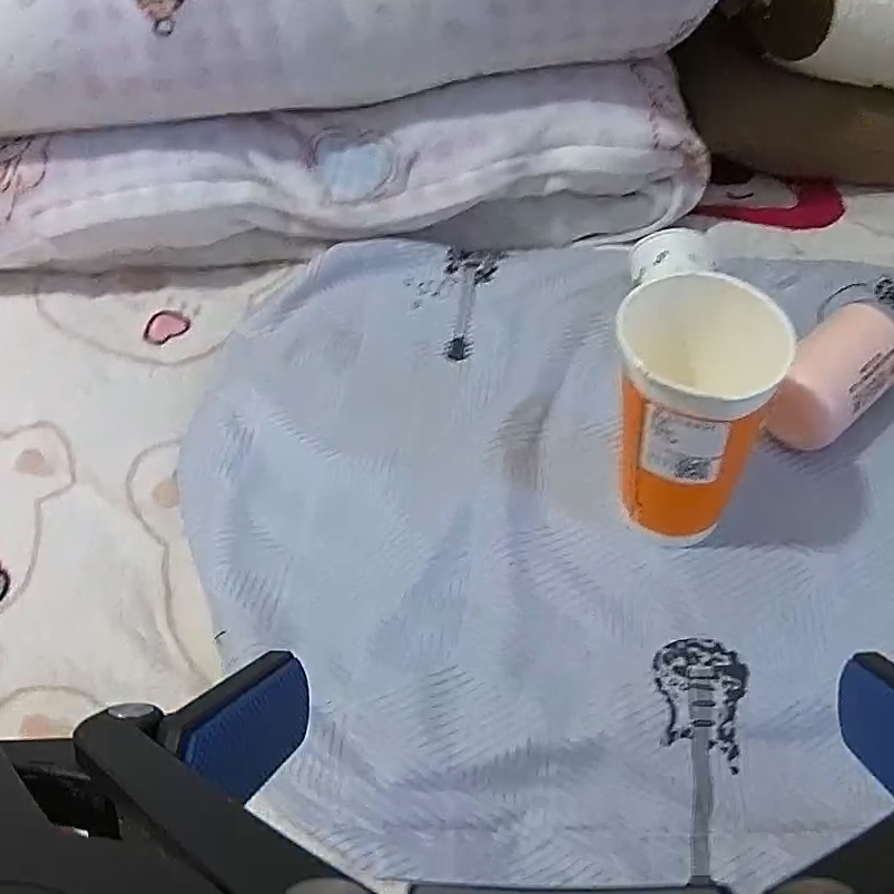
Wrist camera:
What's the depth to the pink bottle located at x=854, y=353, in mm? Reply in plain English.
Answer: Along the camera's viewing axis, the pink bottle located at x=854, y=353 is 484 mm out.
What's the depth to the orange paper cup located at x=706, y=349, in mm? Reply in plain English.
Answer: Along the camera's viewing axis, the orange paper cup located at x=706, y=349 is 399 mm out.
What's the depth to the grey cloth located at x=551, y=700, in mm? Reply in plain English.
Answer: Along the camera's viewing axis, the grey cloth located at x=551, y=700 is 393 mm out.
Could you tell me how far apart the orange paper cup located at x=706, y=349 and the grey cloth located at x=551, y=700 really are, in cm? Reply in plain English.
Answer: The straight-line distance between the orange paper cup located at x=706, y=349 and the grey cloth located at x=551, y=700 is 18.7 cm.
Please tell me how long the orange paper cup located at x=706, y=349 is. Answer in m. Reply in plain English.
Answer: The object referred to as the orange paper cup located at x=706, y=349 is roughly 0.135 m long.
